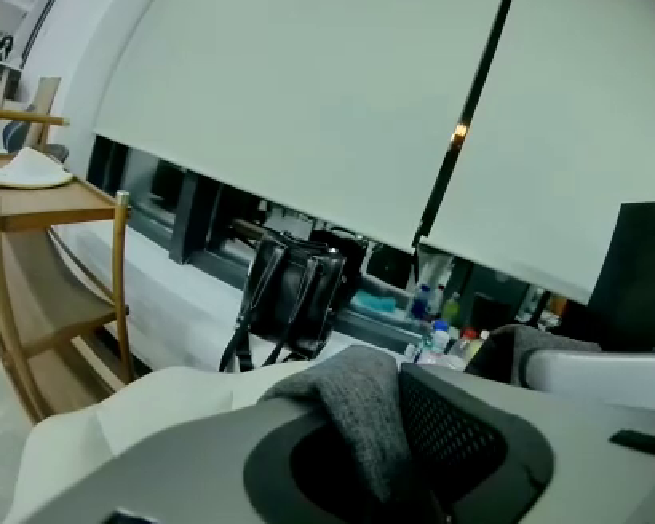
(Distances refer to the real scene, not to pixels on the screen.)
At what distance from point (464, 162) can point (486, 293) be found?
0.727 meters

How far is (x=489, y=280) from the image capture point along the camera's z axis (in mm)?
973

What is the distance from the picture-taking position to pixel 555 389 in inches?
2.96

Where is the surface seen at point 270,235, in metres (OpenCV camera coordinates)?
(-0.151, -0.069, 0.655)

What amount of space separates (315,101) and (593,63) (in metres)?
0.956

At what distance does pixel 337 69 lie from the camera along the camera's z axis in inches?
23.62

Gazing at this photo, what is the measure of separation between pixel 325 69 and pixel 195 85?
504 millimetres

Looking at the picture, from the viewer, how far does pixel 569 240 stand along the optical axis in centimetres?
47.7

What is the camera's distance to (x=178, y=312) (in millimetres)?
693

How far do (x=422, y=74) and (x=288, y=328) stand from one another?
77.9 cm

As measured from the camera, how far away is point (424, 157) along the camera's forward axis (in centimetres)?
57.3

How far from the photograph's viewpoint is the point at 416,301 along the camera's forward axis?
998 mm

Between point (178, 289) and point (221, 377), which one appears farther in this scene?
point (178, 289)

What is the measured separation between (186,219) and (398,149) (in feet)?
2.573

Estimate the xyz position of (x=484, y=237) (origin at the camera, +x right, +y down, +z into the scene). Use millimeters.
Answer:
(425, -66, 561)

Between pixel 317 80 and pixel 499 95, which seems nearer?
pixel 499 95

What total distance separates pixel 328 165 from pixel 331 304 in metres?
0.382

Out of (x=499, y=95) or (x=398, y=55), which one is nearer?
(x=499, y=95)

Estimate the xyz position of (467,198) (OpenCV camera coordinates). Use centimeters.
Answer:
(36.9, -17.2, 55.9)

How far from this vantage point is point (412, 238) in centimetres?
62.0

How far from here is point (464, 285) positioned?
0.976 m

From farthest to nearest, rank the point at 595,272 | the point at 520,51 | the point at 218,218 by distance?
1. the point at 218,218
2. the point at 595,272
3. the point at 520,51

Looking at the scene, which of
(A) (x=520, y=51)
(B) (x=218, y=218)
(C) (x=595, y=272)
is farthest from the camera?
(B) (x=218, y=218)
